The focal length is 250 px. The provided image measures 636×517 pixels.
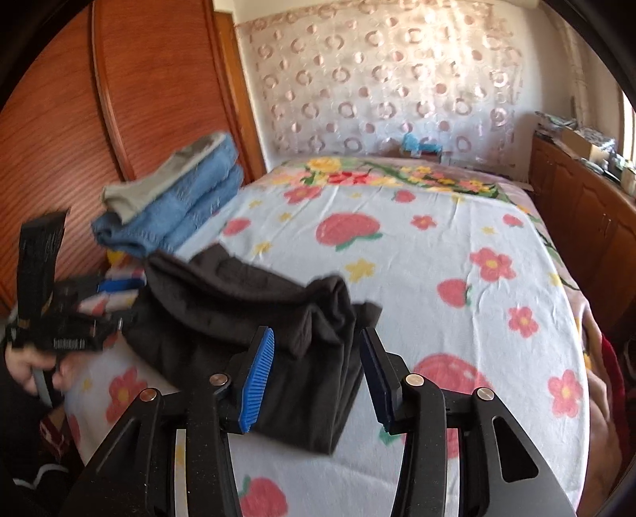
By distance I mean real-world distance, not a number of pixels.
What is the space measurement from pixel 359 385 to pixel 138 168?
3.409 feet

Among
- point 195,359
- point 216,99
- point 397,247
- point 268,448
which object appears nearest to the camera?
point 268,448

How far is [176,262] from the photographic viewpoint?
0.208 meters

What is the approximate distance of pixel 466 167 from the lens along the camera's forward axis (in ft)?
4.600

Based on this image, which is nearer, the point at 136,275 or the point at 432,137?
the point at 136,275

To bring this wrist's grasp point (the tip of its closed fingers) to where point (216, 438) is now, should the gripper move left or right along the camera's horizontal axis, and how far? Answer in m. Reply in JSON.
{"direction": "left", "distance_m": 0.027}

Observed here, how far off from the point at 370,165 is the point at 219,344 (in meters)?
1.205

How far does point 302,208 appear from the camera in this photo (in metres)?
0.339

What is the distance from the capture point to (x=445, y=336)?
162 mm

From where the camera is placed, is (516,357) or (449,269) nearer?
(516,357)

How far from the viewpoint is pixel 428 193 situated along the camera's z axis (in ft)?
1.034

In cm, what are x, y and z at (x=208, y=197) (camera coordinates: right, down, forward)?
(-17.3, -12.5, 36.2)

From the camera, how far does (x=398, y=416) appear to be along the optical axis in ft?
0.213

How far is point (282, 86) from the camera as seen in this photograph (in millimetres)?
1438

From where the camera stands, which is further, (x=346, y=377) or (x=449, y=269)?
(x=449, y=269)

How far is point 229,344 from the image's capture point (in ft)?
0.582

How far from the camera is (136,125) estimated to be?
64.7cm

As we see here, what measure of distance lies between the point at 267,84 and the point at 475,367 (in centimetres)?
205.3

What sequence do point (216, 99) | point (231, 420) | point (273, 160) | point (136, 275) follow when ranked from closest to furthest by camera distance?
point (231, 420) → point (136, 275) → point (216, 99) → point (273, 160)

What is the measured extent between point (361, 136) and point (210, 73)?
109.7 centimetres

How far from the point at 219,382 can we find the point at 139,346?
177 millimetres

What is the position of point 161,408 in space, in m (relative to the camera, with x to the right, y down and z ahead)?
(-0.051, 0.045, 0.062)

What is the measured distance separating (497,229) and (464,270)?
10.1cm

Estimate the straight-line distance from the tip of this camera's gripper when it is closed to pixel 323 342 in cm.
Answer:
4.1

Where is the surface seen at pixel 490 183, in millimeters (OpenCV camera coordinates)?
(842, -435, 915)

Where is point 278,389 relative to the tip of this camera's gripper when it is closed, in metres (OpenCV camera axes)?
(-0.025, 0.038, 0.019)

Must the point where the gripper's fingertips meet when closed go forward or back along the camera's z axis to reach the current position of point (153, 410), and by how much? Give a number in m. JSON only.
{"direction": "back", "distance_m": 0.072}
